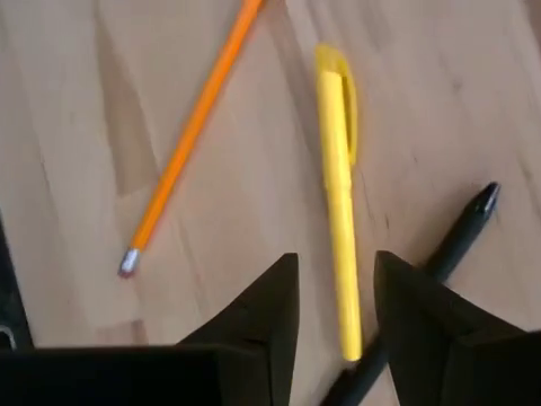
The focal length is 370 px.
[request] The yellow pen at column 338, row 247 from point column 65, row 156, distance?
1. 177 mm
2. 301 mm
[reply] 1
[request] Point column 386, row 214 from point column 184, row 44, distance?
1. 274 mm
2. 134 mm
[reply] 2
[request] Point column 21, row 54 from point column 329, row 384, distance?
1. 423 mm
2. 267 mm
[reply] 2
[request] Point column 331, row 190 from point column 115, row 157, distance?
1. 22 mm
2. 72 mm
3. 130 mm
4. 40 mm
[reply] 3
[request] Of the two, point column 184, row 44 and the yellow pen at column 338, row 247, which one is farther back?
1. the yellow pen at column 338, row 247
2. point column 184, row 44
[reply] 2
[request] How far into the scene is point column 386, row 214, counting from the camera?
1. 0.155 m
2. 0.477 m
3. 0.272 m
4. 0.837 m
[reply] 1
